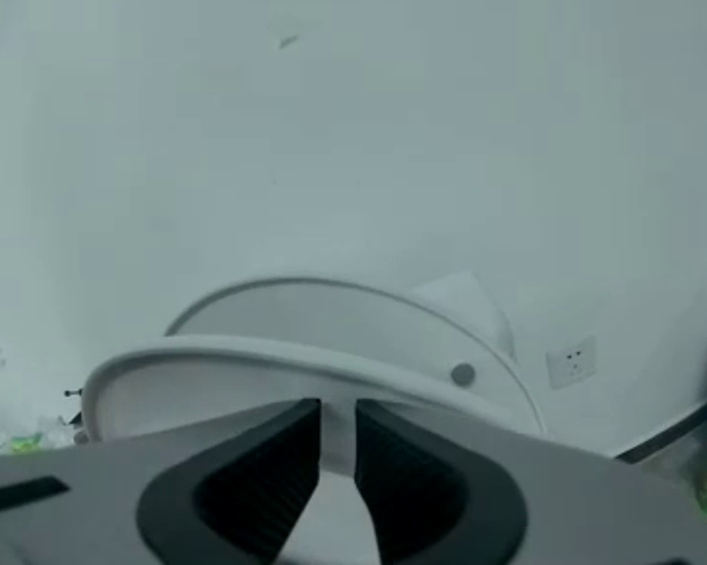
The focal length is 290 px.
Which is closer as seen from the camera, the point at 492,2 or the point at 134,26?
the point at 492,2

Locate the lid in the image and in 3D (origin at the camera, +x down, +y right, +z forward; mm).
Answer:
(332, 314), at (20, -13, 177)

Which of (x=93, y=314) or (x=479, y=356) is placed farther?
(x=93, y=314)

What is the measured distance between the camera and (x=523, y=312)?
39.8cm

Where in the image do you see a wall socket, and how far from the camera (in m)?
[570,366], 0.424 m

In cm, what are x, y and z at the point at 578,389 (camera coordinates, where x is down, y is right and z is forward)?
(19.6, 39.5, 44.1)

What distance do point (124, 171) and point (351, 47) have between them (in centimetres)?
39.7

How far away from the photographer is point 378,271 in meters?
0.39

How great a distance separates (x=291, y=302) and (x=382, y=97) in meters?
0.28

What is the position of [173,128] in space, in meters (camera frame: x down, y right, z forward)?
(-0.220, -0.261, 0.344)

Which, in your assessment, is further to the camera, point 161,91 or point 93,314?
point 93,314

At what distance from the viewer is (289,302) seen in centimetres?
18.0

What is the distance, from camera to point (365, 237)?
1.234 ft

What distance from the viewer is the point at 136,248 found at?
42.7cm

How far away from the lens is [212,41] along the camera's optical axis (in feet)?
0.96

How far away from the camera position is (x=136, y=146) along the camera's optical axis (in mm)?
358

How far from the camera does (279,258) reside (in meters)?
0.40

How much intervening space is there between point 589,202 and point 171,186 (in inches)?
23.39

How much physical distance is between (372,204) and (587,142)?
294mm
